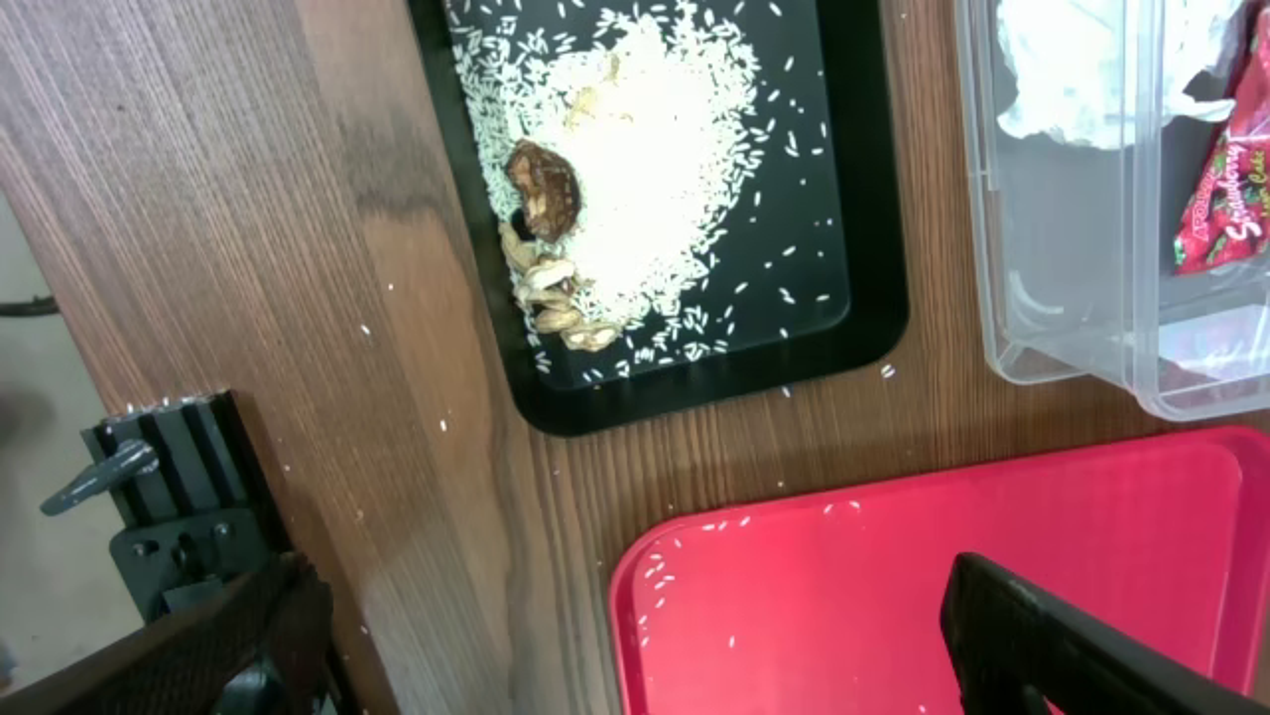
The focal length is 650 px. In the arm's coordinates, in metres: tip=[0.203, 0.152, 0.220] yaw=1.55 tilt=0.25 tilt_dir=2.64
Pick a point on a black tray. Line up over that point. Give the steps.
Black tray: at (844, 330)
Going straight down, the gripper lands at: (579, 318)
Gap right in the image ≈ 0.138 m
Gap up in the image ≈ -0.008 m
Image right, in the arm's axes = (cos(yaw), sin(yaw)) = (cos(1.55), sin(1.55)) = (0.021, 1.000)
Image up, in the arm's axes = (-sin(yaw), cos(yaw)) = (-1.000, 0.021)
Move = gap right · image right + gap up · image up = 0.138 · (0.021, 1.000) + (-0.008) · (-1.000, 0.021) = (0.011, 0.138) m
Goal = tip + move = (0.203, 0.152) + (0.011, 0.138) = (0.214, 0.290) m
Distance to move = √(0.011² + 0.138²) = 0.138 m
Lined up before the move (within 0.02 m)? 0.138 ≥ 0.02, so no
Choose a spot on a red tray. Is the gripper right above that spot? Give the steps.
Red tray: at (778, 594)
Going straight down, the gripper lands at: (579, 318)
Gap right in the image ≈ 0.116 m
Gap up in the image ≈ -0.168 m
Image right, in the arm's axes = (cos(yaw), sin(yaw)) = (cos(1.55), sin(1.55)) = (0.021, 1.000)
Image up, in the arm's axes = (-sin(yaw), cos(yaw)) = (-1.000, 0.021)
Move = gap right · image right + gap up · image up = 0.116 · (0.021, 1.000) + (-0.168) · (-1.000, 0.021) = (0.170, 0.112) m
Goal = tip + move = (0.203, 0.152) + (0.170, 0.112) = (0.373, 0.264) m
Distance to move = √(0.170² + 0.112²) = 0.204 m
Lined up (within 0.02 m)? 0.204 ≥ 0.02, so no
